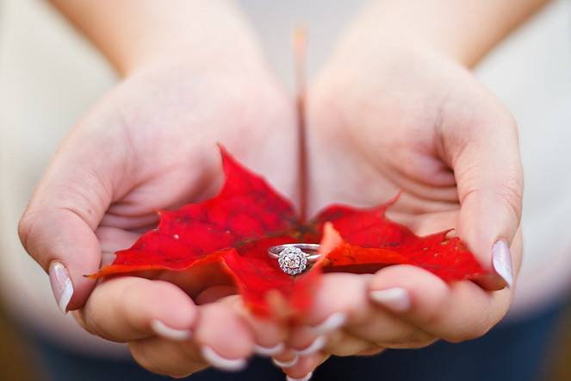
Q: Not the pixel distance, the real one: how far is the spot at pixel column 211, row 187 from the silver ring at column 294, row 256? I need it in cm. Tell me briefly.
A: Roughly 8.1 centimeters.
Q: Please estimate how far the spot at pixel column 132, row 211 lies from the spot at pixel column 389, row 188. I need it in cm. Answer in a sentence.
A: I get 9.9 centimeters.
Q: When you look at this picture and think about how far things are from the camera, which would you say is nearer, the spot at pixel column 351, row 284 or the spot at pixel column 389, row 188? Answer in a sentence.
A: The spot at pixel column 351, row 284 is in front.
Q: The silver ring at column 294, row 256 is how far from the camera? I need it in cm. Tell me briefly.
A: 31.5 centimeters.
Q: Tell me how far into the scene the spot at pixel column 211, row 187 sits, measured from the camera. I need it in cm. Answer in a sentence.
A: I'd estimate 38.7 centimeters.
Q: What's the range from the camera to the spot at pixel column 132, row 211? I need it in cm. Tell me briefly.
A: About 35.5 centimeters.
